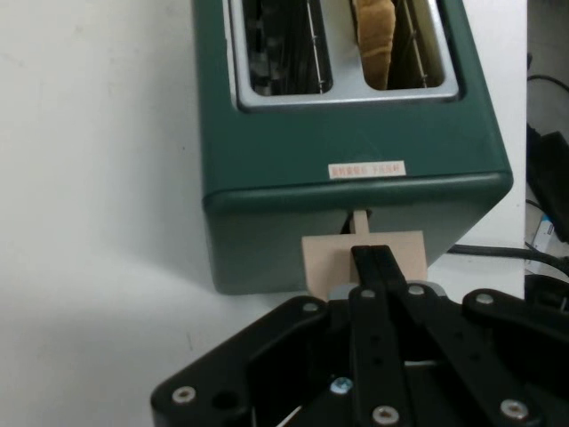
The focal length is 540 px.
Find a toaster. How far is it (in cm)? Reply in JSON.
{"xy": [307, 146], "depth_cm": 21.1}
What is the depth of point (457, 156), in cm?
21.4
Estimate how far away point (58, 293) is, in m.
0.340
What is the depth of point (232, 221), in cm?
21.3
